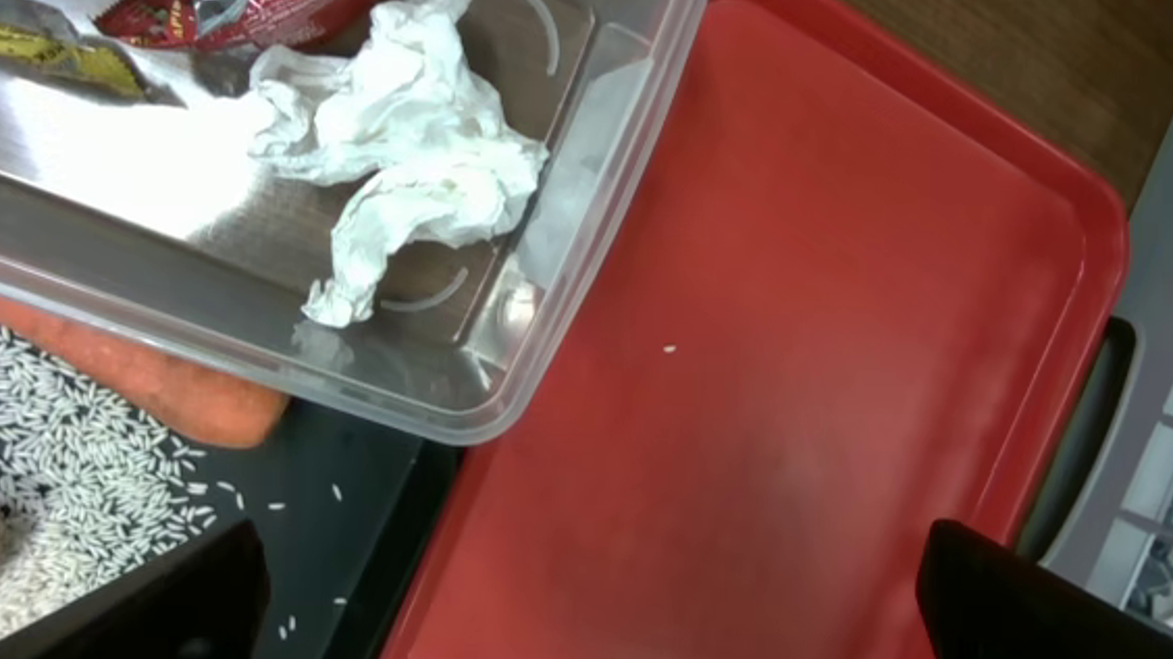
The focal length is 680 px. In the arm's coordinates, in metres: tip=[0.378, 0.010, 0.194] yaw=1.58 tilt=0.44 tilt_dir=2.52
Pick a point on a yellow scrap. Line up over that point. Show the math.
Yellow scrap: at (17, 32)
Spot straight below the gripper: (498, 392)
Gap right in the picture ≈ -0.133 m
Gap up in the picture ≈ 0.104 m
Picture right, in the arm's axes = (cos(yaw), sin(yaw)) = (cos(1.58), sin(1.58)) = (-0.009, 1.000)
Picture up, in the arm's axes = (-sin(yaw), cos(yaw)) = (-1.000, -0.009)
Move = gap right × picture right + gap up × picture up = -0.133 × (-0.009, 1.000) + 0.104 × (-1.000, -0.009) = (-0.103, -0.134) m
Target = tip + move = (0.378, 0.010) + (-0.103, -0.134) = (0.275, -0.124) m
Length of the move = √((-0.103)² + (-0.134)²) = 0.169 m
Lined up before moving (within 0.02 m)? 0.169 ≥ 0.02, so no
